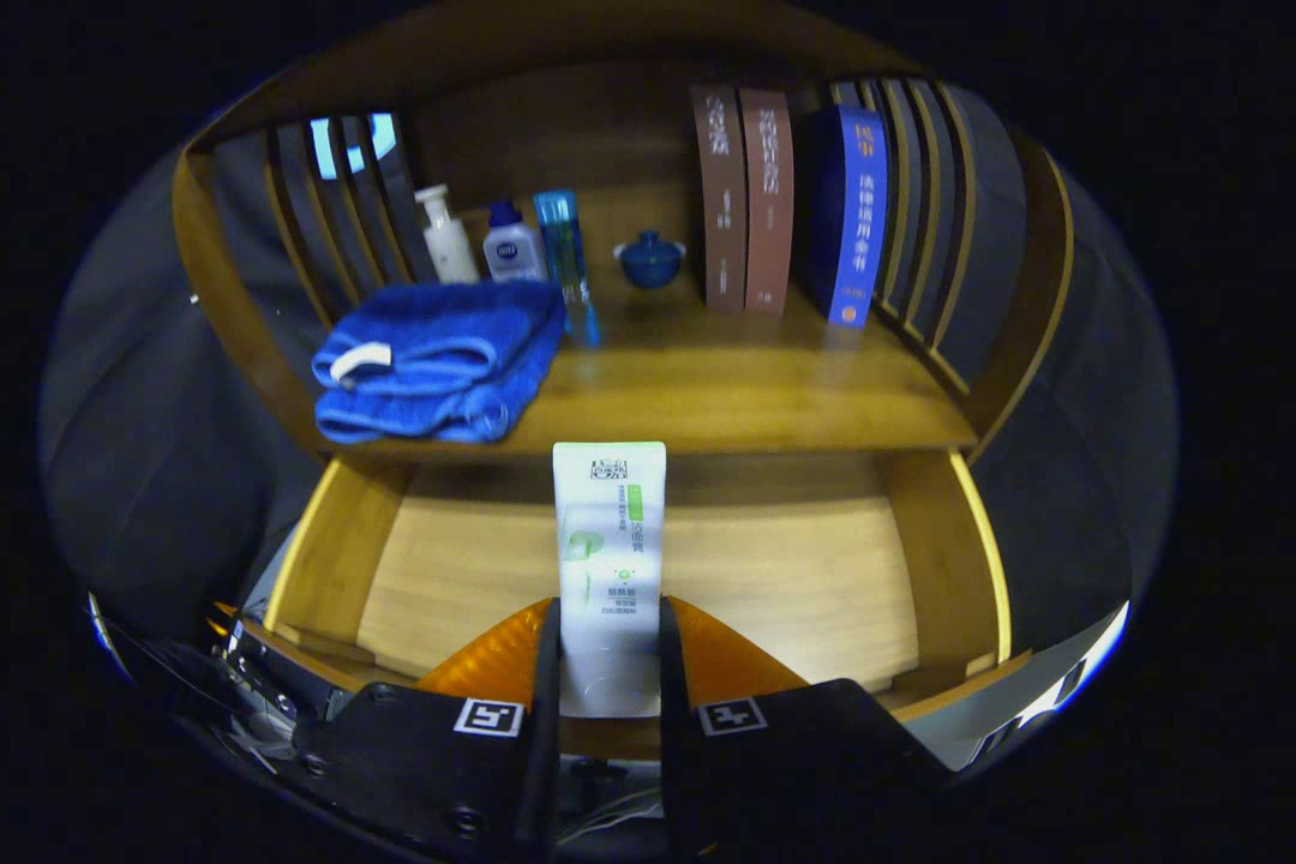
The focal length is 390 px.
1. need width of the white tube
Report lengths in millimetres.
35
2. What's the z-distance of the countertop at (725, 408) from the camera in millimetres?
249
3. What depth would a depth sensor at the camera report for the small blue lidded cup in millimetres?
342
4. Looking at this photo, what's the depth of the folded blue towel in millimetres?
241
